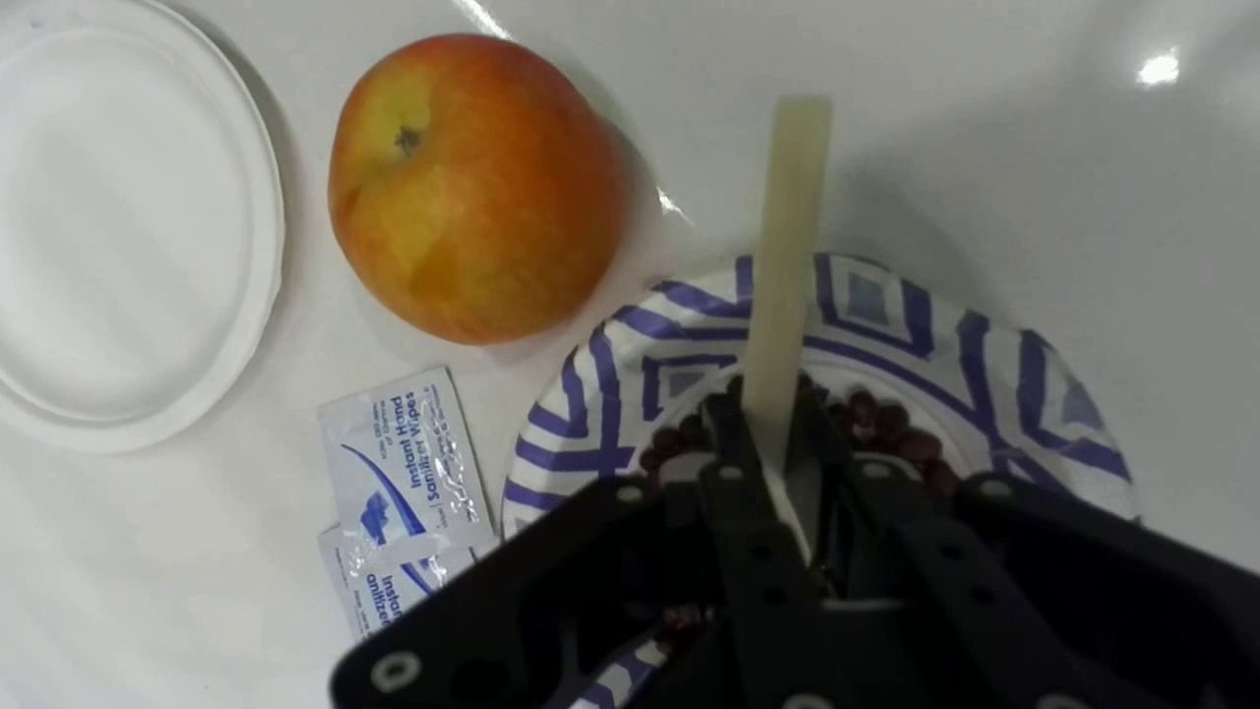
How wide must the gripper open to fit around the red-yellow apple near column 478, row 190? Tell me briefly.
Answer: Something like 6.8 centimeters.
